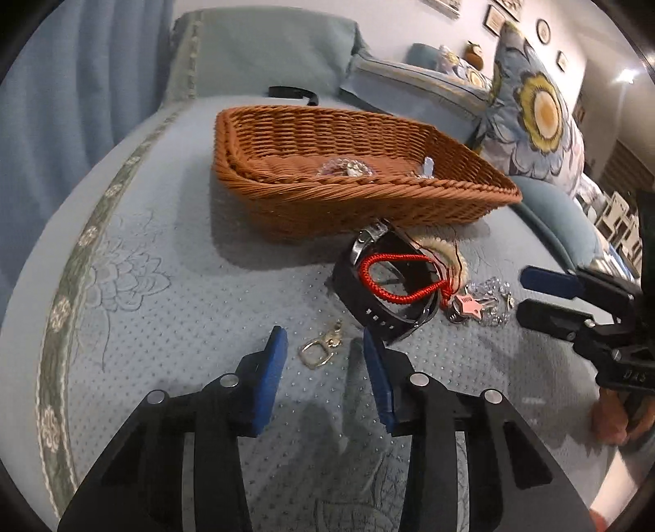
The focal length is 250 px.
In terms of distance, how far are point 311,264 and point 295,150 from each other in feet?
0.54

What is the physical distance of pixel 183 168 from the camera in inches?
9.54

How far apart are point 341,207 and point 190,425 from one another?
13.1 cm

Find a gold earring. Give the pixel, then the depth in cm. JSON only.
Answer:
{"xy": [316, 352], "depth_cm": 12.6}

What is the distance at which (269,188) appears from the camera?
0.11m

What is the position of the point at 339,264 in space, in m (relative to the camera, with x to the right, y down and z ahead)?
(0.007, -0.004, 0.141)

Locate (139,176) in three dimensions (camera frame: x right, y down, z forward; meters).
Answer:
(-0.228, -0.115, 0.227)

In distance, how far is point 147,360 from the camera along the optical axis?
10.2 centimetres

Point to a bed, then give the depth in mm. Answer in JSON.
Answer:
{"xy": [184, 286], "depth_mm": 138}

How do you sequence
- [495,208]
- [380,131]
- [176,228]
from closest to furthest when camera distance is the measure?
[176,228] < [495,208] < [380,131]

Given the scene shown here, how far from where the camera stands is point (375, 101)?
727 millimetres

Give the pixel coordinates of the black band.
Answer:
(380, 315)

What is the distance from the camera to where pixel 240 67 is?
2.350 feet

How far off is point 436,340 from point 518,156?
0.47 metres

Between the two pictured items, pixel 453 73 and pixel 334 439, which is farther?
pixel 453 73

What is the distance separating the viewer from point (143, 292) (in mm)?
129

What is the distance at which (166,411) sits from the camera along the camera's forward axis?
6.2cm

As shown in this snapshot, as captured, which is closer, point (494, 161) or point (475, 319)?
point (475, 319)

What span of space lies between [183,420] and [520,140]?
598 millimetres

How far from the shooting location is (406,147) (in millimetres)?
315
